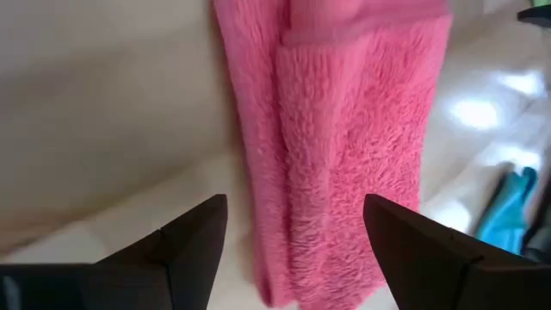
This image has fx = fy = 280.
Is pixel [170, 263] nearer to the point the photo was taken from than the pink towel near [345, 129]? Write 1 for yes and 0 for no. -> 1
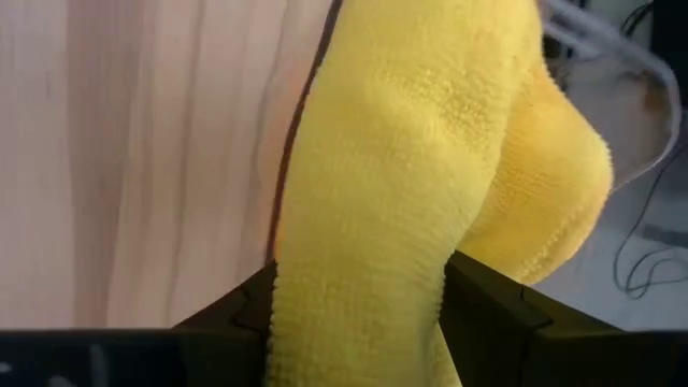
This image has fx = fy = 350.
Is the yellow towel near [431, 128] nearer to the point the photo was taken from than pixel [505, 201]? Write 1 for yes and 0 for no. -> 1
